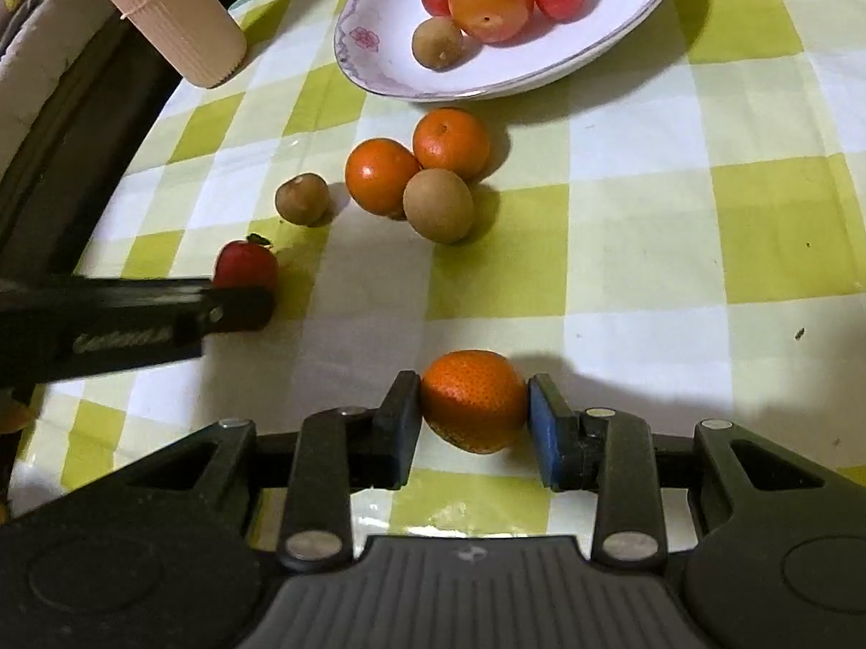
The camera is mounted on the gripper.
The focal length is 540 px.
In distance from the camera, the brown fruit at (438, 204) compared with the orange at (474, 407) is farther.
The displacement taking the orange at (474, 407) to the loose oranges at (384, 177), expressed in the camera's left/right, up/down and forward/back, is 0.035 m left, 0.070 m up and 0.084 m forward.
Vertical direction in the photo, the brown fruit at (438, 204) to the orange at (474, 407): down.
